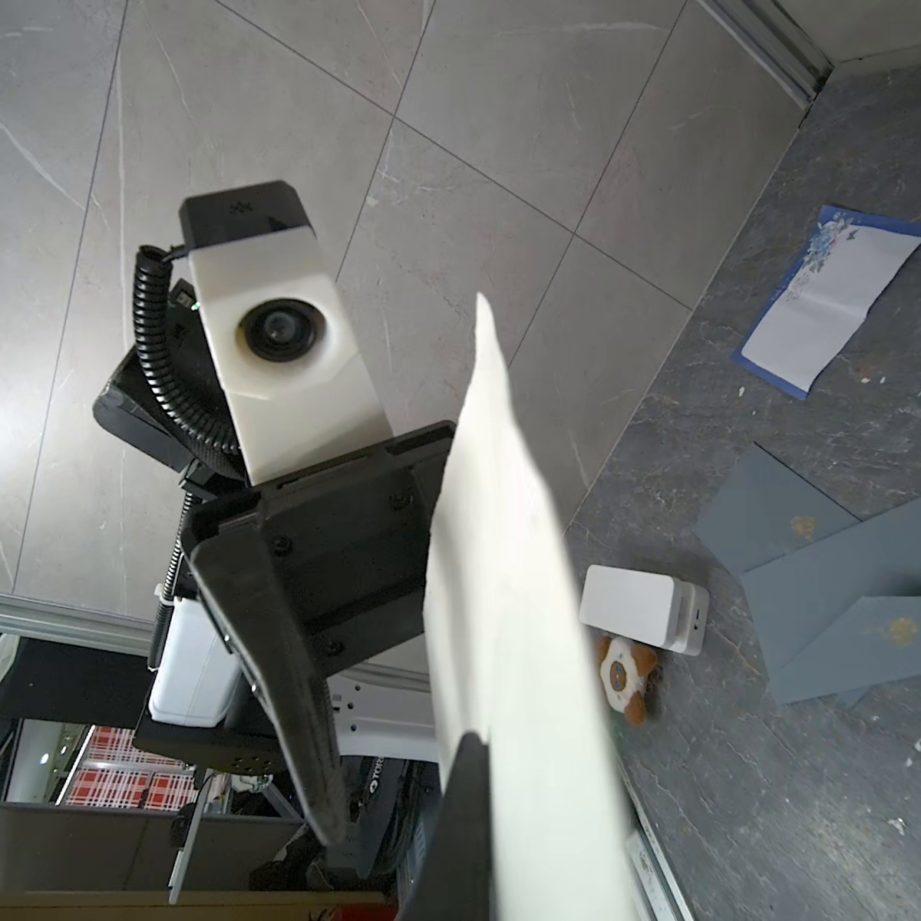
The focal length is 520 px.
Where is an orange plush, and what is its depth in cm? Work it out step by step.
Location: (625, 660)
Edge pixels: (616, 709), (630, 642)
Size in the image = √((630 − 616)² + (709 − 642)²) = 68 px
Real size ≈ 7.0 cm
Depth = focal length × real size ÷ size in the image = 520 × 7.0 ÷ 68 = 53.5 cm
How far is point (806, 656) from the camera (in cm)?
42.7
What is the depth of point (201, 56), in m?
0.51
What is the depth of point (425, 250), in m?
0.63
